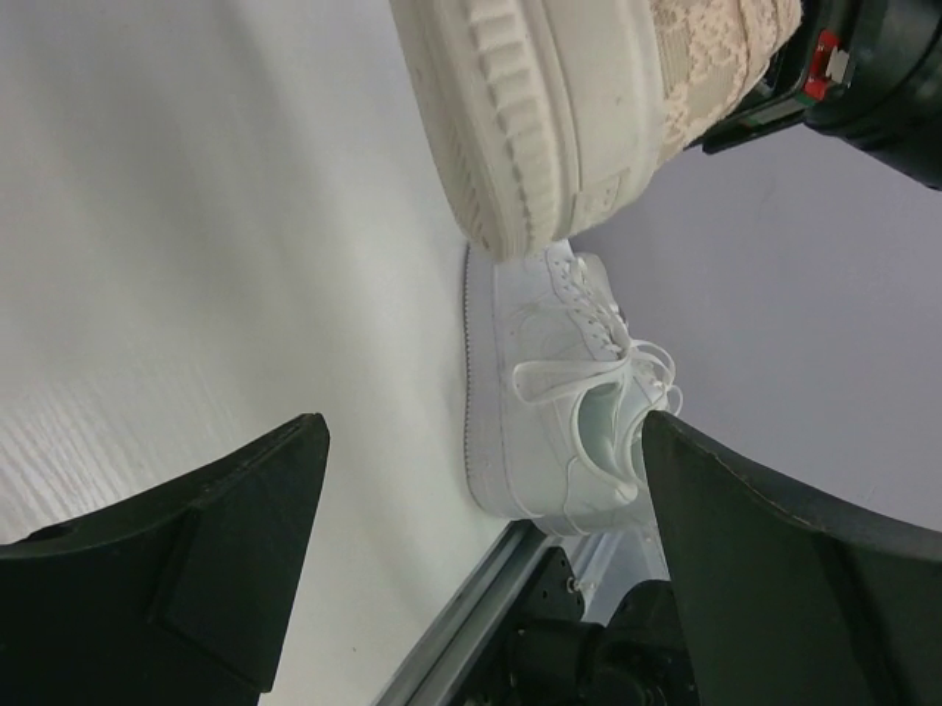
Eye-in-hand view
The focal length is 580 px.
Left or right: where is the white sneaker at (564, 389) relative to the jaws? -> right
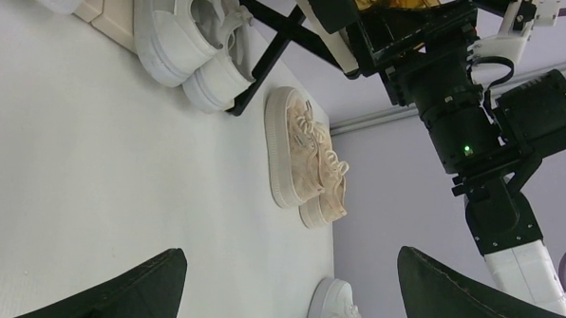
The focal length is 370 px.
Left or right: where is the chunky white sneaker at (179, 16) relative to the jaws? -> left
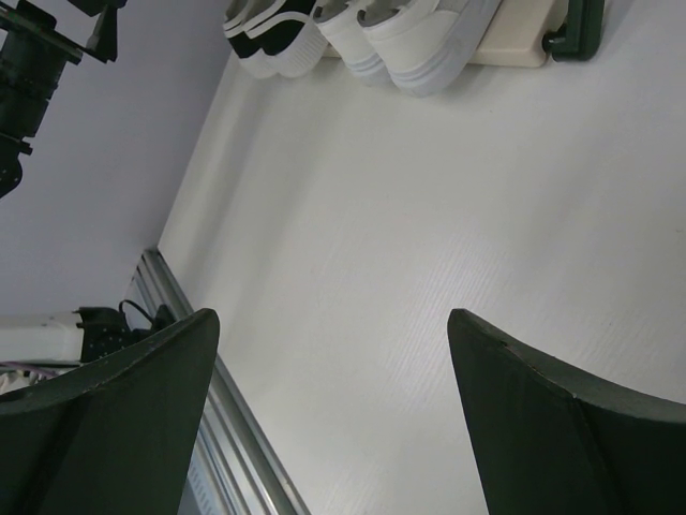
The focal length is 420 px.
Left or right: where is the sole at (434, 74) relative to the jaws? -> right
